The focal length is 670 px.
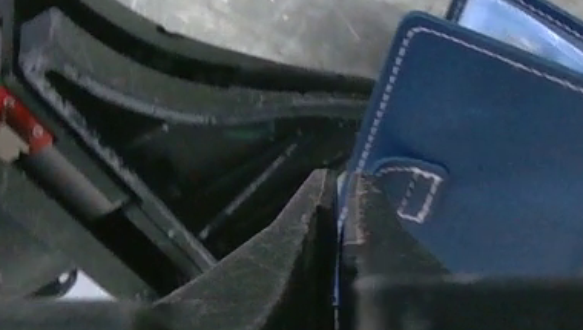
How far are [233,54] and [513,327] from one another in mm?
195

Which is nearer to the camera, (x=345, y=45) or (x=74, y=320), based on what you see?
(x=74, y=320)

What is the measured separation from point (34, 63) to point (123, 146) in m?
0.03

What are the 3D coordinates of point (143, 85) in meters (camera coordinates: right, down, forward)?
(-0.038, -0.021, 0.180)

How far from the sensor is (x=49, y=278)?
20.6 cm

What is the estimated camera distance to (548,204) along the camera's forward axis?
0.18 metres

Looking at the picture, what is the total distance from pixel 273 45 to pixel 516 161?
0.14 m

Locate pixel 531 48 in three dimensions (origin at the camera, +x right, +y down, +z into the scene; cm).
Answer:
(6.8, -3.3, 17.8)

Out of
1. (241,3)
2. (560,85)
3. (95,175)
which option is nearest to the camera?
(560,85)

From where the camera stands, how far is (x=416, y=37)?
0.16 meters

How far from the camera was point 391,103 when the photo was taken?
0.17 metres

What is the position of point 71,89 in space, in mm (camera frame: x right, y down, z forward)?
(-53, -19, 168)

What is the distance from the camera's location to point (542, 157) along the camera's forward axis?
17.1 centimetres

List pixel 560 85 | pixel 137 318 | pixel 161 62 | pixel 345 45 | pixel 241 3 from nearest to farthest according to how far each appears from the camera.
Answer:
pixel 137 318, pixel 560 85, pixel 161 62, pixel 345 45, pixel 241 3

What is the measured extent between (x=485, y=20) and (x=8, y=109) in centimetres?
12.7

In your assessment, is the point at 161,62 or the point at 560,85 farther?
the point at 161,62

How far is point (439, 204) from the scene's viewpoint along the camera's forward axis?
0.18 m

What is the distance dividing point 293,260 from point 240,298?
0.049 feet

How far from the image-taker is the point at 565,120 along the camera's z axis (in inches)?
6.44

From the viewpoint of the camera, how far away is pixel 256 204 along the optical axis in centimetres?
22.5

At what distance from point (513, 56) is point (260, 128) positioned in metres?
0.09

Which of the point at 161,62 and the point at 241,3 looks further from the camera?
the point at 241,3

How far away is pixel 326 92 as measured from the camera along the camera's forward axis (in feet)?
0.72
